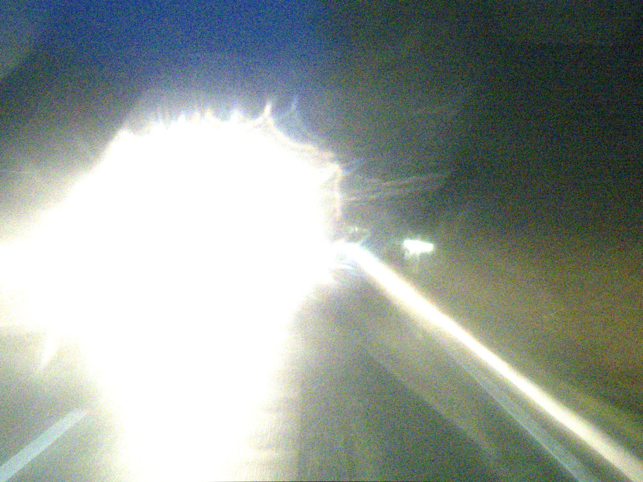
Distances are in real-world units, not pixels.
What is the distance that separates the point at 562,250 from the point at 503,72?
54.2 feet

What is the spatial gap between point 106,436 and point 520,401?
3.89m

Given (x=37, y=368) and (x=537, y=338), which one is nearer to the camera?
(x=37, y=368)

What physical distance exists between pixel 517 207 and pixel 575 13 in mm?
14145

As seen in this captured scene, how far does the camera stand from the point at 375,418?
1130 cm

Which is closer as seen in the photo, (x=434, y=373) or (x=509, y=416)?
(x=509, y=416)

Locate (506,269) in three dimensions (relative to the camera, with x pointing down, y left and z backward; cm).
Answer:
(62, -409, -3037)

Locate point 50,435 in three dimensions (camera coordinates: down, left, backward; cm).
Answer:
(141, 198, -1003)

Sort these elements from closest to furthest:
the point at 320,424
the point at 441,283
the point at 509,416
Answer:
the point at 320,424 < the point at 509,416 < the point at 441,283

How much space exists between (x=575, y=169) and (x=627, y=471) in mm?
26735

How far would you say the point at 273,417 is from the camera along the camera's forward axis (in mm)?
11125

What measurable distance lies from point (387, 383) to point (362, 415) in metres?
2.28

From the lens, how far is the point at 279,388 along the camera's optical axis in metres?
13.0

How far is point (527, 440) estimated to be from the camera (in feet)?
33.6

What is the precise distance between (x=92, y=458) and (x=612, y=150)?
23199mm

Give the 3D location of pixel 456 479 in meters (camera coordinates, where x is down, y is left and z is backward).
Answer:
(1.48, -0.84, -8.59)

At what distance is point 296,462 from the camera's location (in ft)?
30.1

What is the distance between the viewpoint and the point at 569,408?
11.1 meters

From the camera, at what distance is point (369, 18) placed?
3737cm

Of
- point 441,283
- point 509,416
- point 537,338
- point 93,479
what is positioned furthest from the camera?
point 441,283

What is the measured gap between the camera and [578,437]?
993cm

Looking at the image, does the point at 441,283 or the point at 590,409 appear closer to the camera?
the point at 590,409

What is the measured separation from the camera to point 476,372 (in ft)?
47.9
